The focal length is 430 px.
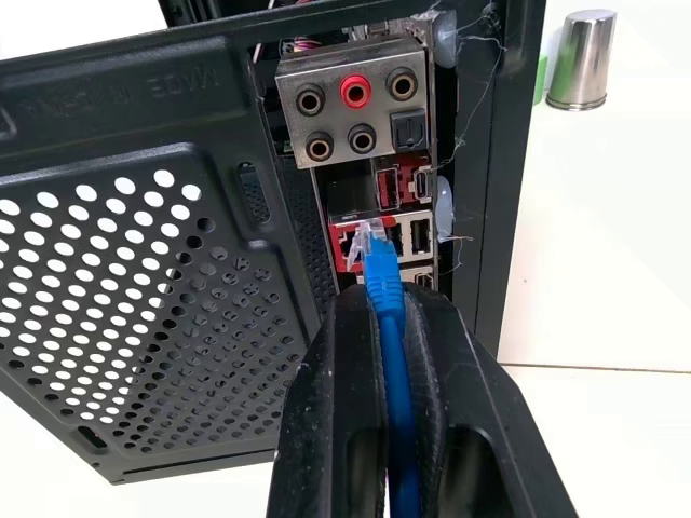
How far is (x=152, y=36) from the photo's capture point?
0.302 feet

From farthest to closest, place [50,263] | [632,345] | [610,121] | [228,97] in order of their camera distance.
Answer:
[610,121] > [632,345] > [50,263] > [228,97]

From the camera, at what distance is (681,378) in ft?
0.679

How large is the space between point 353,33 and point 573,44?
43.4 cm

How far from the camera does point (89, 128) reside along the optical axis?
4.00 inches

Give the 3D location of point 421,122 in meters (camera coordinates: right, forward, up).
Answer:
(0.020, 0.107, 0.035)

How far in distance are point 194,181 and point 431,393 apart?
82 millimetres

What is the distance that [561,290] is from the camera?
0.848ft

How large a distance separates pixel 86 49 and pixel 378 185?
0.254ft

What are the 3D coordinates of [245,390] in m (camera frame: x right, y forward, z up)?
(-0.039, 0.172, -0.053)

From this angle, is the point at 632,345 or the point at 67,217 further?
the point at 632,345

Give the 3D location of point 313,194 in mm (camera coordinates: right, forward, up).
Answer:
(-8, 126, 19)

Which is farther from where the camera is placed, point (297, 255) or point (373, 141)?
point (297, 255)

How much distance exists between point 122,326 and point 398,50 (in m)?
0.122

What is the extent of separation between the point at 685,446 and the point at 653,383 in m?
0.031

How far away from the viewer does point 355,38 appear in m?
0.102

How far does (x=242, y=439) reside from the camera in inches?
7.64

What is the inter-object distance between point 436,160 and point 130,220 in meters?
0.088

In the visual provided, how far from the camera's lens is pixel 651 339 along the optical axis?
8.86 inches

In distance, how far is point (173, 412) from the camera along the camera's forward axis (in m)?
0.177

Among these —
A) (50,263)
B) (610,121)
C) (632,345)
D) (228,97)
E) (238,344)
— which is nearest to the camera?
(228,97)

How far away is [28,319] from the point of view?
0.137 m

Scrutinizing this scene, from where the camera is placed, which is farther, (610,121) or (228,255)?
(610,121)
